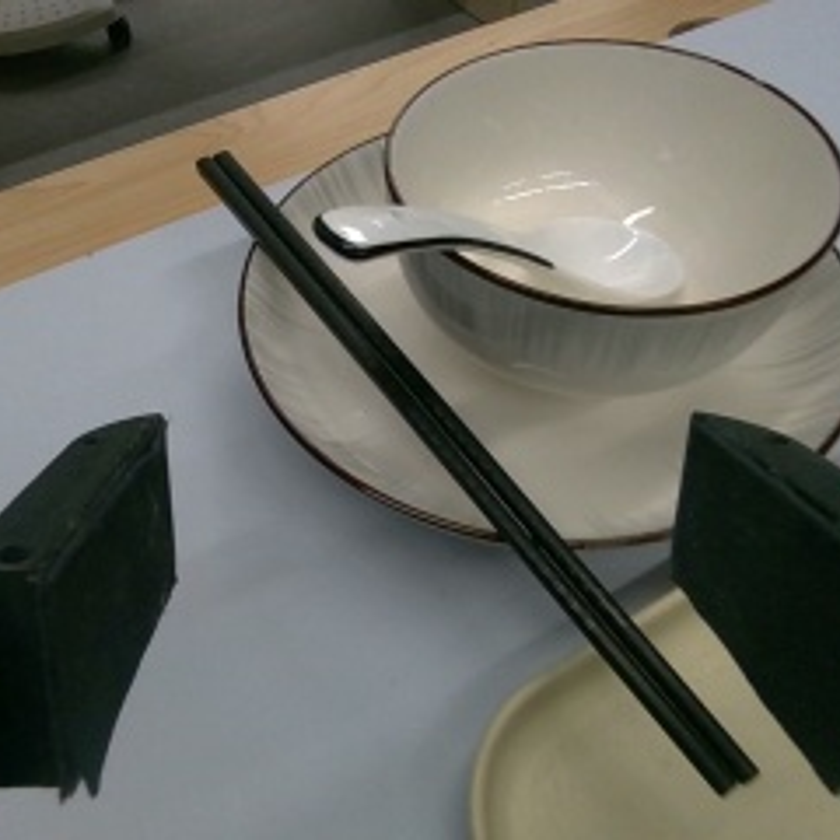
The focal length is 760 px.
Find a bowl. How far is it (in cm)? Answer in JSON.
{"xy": [631, 134], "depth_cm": 22.7}
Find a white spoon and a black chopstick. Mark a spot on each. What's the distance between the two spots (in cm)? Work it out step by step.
White spoon: pixel (621, 267), depth ~ 22.7 cm
Black chopstick: pixel (705, 743), depth ~ 14.0 cm
Offset in the image plane ~ 10.7 cm
Depth offset = 22.7 - 14.0 = 8.7 cm
Straight-line distance = sqrt(offset in the image plane**2 + depth offset**2) = sqrt(10.7**2 + 8.7**2) = 13.8 cm
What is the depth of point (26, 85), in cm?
150.6
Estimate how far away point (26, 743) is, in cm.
7.1
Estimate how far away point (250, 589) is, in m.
0.21
